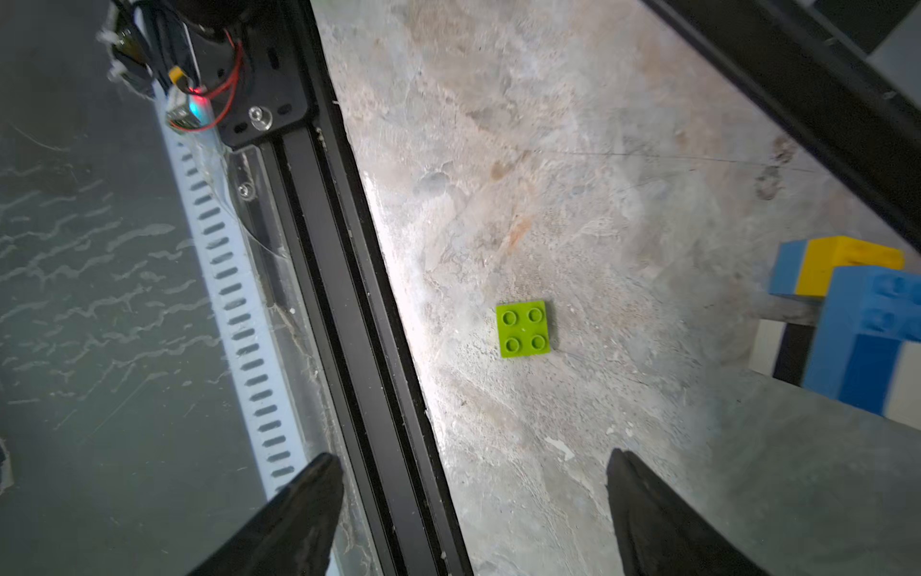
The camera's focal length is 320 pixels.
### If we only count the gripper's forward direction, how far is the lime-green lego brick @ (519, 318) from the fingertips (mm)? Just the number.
119

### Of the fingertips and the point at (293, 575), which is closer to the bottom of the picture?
the point at (293, 575)

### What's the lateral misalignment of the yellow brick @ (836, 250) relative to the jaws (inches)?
right: 8

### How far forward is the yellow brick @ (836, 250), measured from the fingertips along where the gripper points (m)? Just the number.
0.10

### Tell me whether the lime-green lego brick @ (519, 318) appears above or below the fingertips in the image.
above

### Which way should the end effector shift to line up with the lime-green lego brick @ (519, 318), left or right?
right

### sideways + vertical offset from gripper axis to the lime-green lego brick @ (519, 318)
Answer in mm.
right: 32, down: 27

